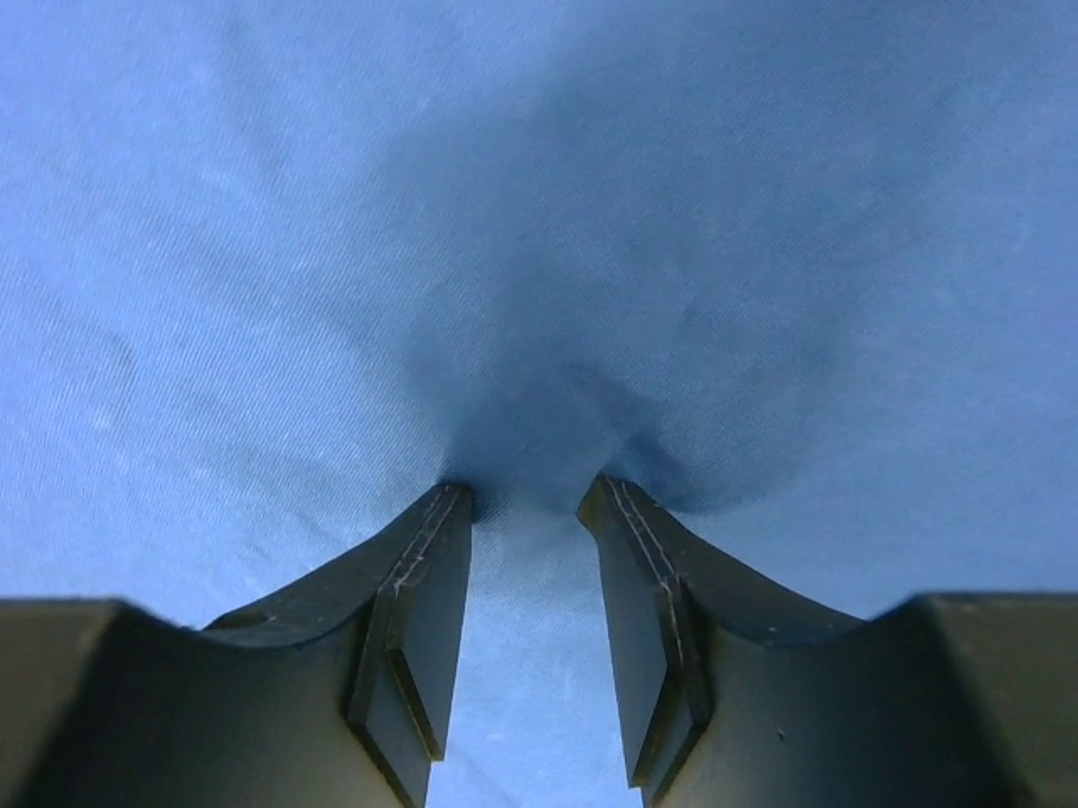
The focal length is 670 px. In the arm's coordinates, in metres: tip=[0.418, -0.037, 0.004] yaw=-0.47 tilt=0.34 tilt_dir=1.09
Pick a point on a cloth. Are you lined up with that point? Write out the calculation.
Cloth: at (337, 219)
Going straight down, the gripper lands at: (522, 485)
Gap right in the picture ≈ -0.031 m
Gap up in the picture ≈ 0.062 m
Picture right, in the arm's axes = (cos(yaw), sin(yaw)) = (cos(-0.47), sin(-0.47)) = (0.892, -0.453)
Picture up, in the arm's axes = (-sin(yaw), cos(yaw)) = (0.453, 0.892)
Move = gap right × picture right + gap up × picture up = -0.031 × (0.892, -0.453) + 0.062 × (0.453, 0.892) = (0.000, 0.069) m
New position = tip + move = (0.418, -0.037) + (0.000, 0.069) = (0.418, 0.032) m
Length of the move = √(0.000² + 0.069²) = 0.069 m
Lined up (within 0.02 m)? 0.069 ≥ 0.02, so no
